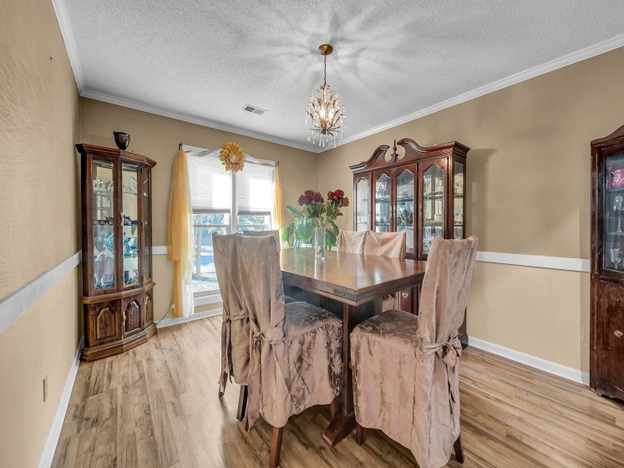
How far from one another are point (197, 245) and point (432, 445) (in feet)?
11.8

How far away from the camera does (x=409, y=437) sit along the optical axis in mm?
1329

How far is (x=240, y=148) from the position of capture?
388cm

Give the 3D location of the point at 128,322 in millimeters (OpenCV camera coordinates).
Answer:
(-1897, 915, 2944)

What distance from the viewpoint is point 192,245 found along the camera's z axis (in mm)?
3642

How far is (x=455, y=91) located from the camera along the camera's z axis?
282cm

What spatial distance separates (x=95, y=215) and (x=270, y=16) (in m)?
2.41

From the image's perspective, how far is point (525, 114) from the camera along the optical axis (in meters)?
2.46

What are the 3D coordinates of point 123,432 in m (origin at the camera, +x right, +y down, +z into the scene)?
(-1.13, 1.20, 1.72)

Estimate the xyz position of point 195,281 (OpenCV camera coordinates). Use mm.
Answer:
(-1640, 672, 3994)

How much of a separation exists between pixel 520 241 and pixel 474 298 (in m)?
0.75

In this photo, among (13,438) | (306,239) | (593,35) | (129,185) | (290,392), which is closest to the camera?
(13,438)

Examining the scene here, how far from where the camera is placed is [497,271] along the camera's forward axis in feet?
8.76

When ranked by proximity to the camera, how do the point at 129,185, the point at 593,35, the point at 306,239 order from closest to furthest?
the point at 593,35 → the point at 129,185 → the point at 306,239

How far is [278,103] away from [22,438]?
10.4ft

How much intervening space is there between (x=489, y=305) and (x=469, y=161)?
1.52 m

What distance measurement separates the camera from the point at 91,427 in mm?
1766

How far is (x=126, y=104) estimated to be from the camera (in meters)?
3.22

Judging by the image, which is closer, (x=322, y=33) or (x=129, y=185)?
(x=322, y=33)

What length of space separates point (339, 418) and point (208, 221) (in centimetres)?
311

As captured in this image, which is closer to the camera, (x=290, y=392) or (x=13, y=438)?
(x=13, y=438)

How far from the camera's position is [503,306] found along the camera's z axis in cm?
262

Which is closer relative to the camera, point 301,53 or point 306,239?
point 301,53
